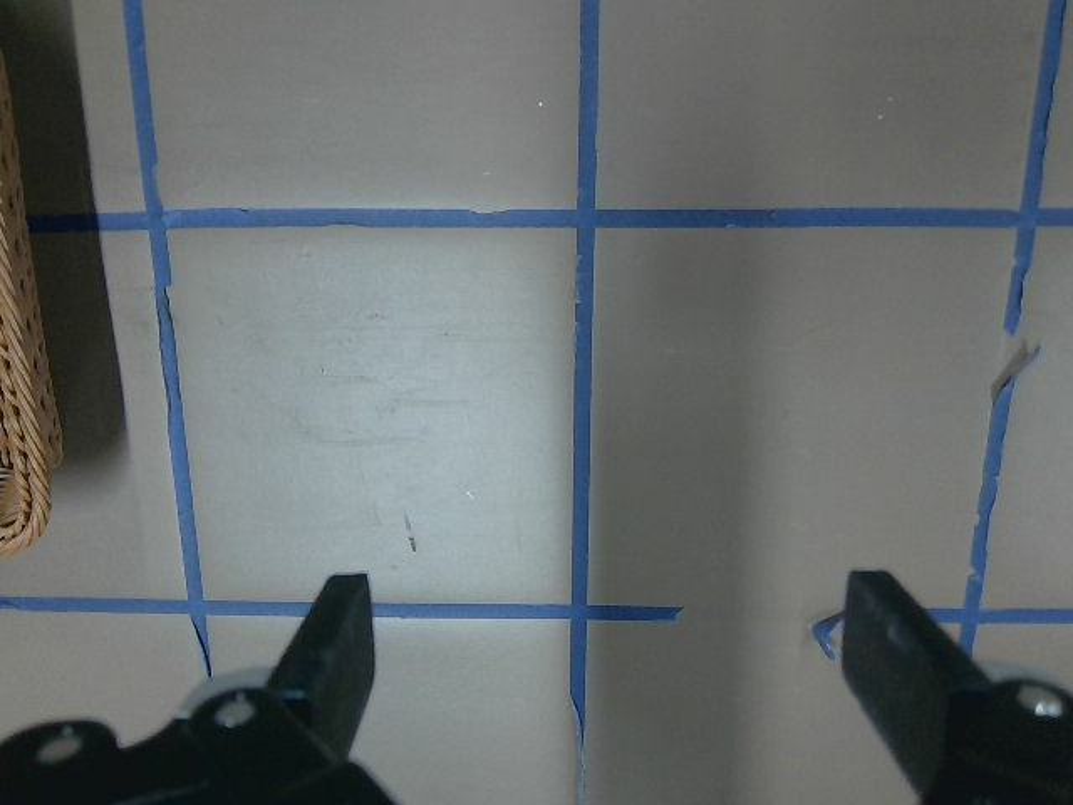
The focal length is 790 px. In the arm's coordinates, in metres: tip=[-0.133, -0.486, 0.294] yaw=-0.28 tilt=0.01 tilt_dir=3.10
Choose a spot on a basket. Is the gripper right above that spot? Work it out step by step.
Basket: pixel (31, 451)
Spot straight below the gripper: (585, 360)
Offset right in the picture ≈ -0.286 m
Offset up in the picture ≈ -0.034 m
Picture right, in the arm's axes = (cos(yaw), sin(yaw)) = (cos(-0.28), sin(-0.28)) = (0.961, -0.276)
Picture up, in the arm's axes = (-sin(yaw), cos(yaw)) = (0.276, 0.961)
Move = offset right × picture right + offset up × picture up = -0.286 × (0.961, -0.276) + (-0.034) × (0.276, 0.961) = (-0.284, 0.046) m
Goal = tip + move = (-0.133, -0.486) + (-0.284, 0.046) = (-0.417, -0.440) m
Length of the move = √((-0.284)² + 0.046²) = 0.288 m
Lined up (within 0.02 m)? 0.288 ≥ 0.02, so no
